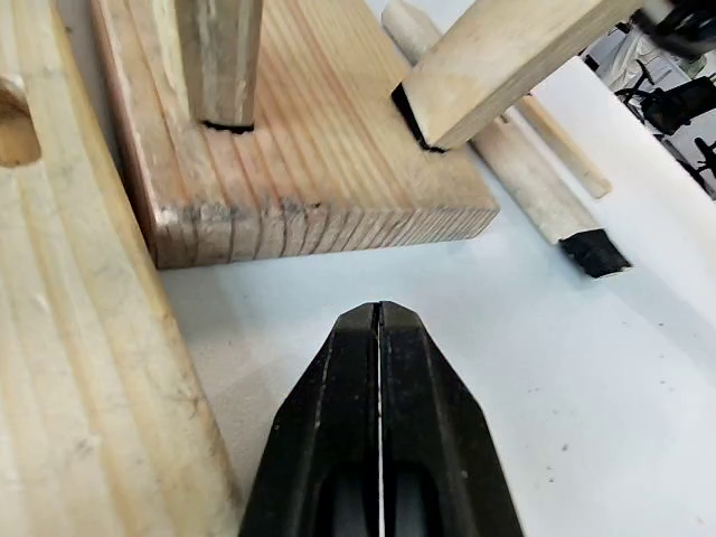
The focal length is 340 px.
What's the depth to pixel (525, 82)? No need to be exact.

15 cm or so.

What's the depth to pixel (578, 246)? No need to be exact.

20 cm or so.

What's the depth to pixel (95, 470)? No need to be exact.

6 cm or so.

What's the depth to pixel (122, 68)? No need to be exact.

10 cm or so.

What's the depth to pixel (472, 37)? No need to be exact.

14 cm or so.

